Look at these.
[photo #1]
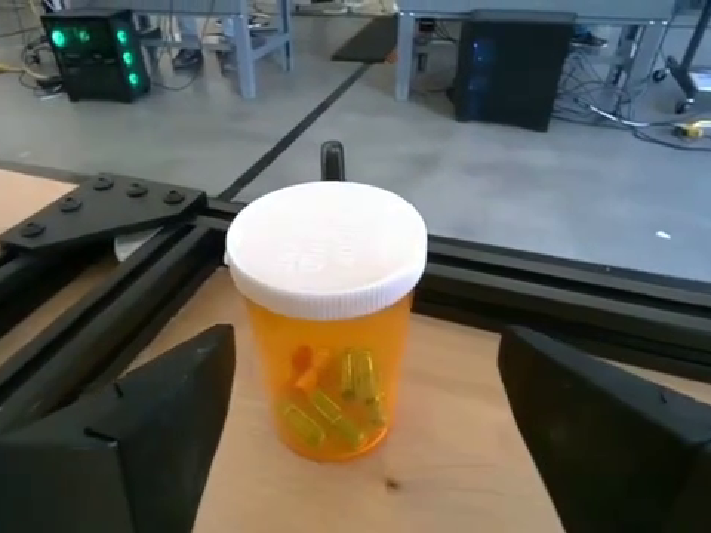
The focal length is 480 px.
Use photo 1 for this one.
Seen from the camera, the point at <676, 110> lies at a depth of 86.8 in.
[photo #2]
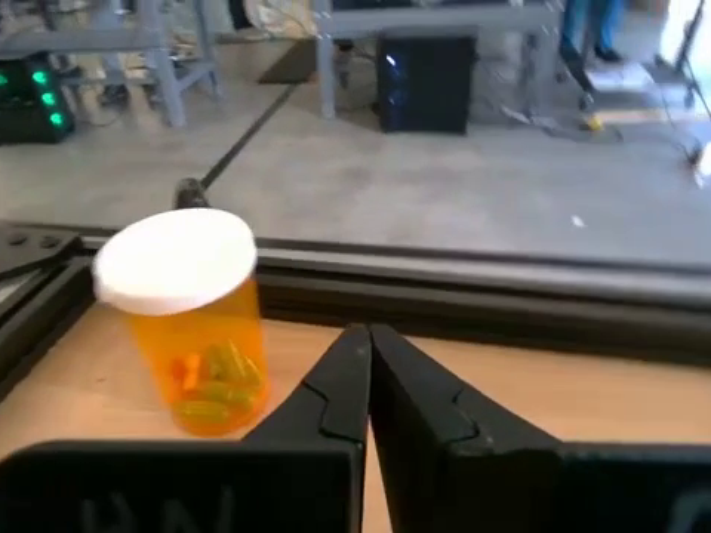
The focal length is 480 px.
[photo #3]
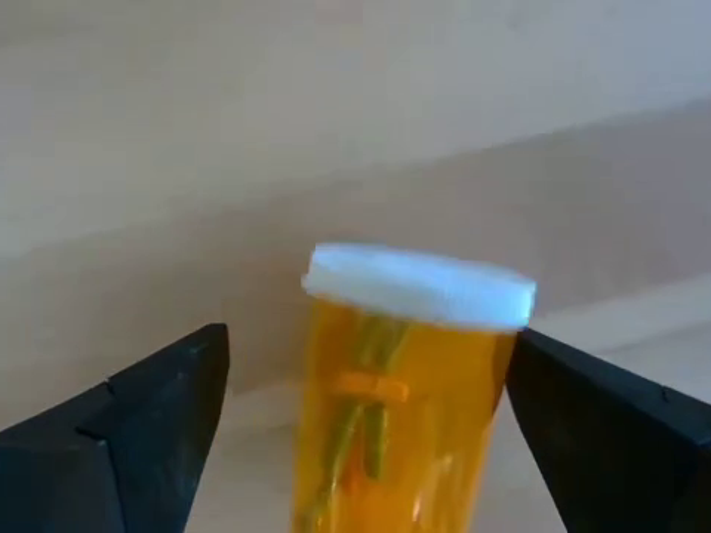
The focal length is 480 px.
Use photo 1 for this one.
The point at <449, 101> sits 92.9 in from the camera.
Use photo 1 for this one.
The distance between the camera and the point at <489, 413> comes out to 5.8 in.
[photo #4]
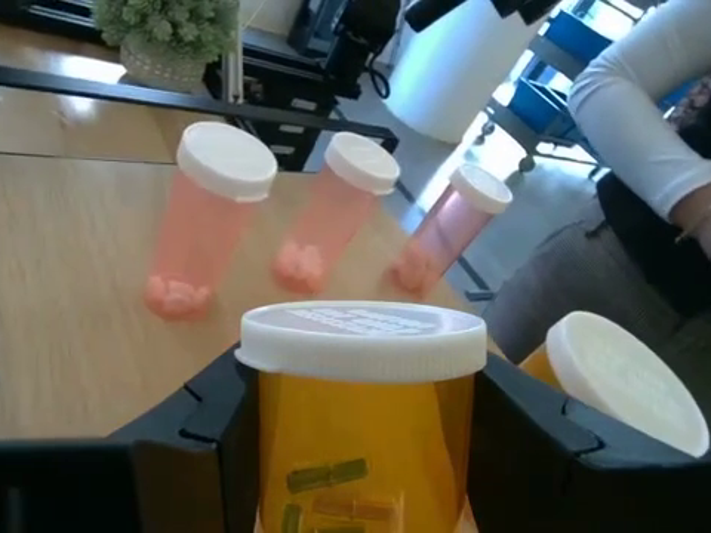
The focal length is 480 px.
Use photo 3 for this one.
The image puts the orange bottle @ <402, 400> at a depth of 4.1 in.
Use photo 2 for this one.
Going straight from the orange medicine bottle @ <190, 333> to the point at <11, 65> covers 125.5 in.
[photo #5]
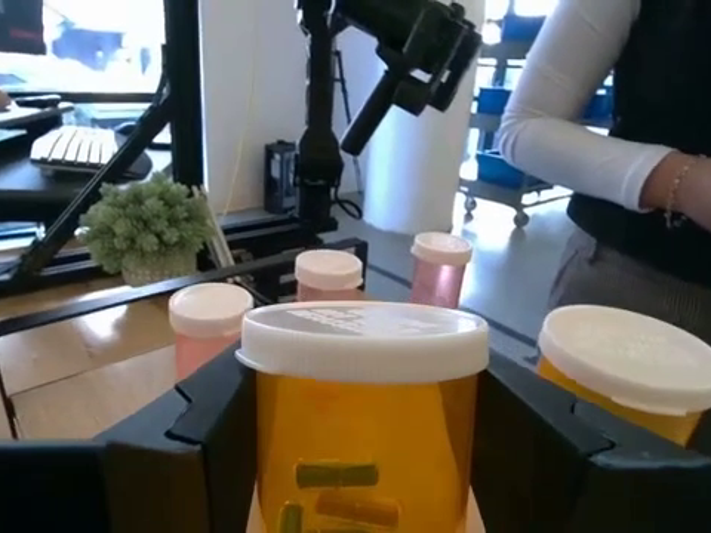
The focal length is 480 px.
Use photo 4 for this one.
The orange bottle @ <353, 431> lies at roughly 3.3 in from the camera.
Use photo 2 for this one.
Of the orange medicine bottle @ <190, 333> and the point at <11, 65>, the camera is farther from the point at <11, 65>.
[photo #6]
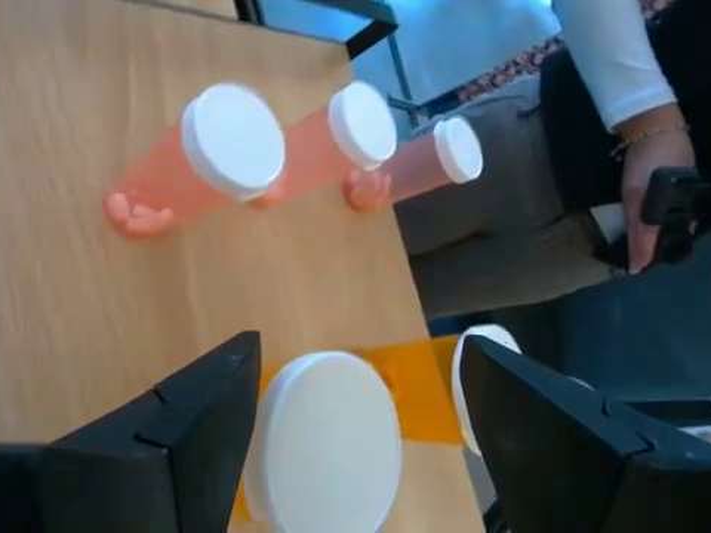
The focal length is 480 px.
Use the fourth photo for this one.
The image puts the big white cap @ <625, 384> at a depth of 5.5 in.
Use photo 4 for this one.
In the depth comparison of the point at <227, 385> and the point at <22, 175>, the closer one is the point at <227, 385>.
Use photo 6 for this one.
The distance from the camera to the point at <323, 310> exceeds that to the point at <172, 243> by 2.3 in.
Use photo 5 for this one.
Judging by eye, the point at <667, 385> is 5.2 in from the camera.
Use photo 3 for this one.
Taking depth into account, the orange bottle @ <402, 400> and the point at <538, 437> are 1.1 in apart.
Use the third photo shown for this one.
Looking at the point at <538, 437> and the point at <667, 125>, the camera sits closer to the point at <538, 437>.
